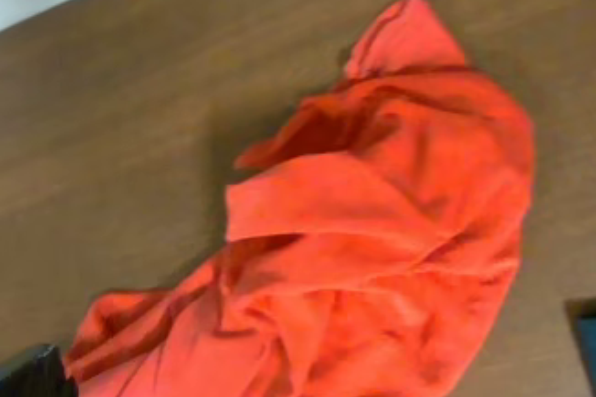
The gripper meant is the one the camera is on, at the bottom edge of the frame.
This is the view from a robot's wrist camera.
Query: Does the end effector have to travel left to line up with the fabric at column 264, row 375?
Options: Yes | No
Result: Yes
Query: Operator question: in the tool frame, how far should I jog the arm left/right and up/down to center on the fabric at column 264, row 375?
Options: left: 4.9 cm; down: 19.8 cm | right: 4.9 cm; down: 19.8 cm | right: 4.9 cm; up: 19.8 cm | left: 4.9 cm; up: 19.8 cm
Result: left: 4.9 cm; down: 19.8 cm
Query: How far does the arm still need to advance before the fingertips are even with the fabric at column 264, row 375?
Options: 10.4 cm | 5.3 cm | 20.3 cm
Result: 20.3 cm
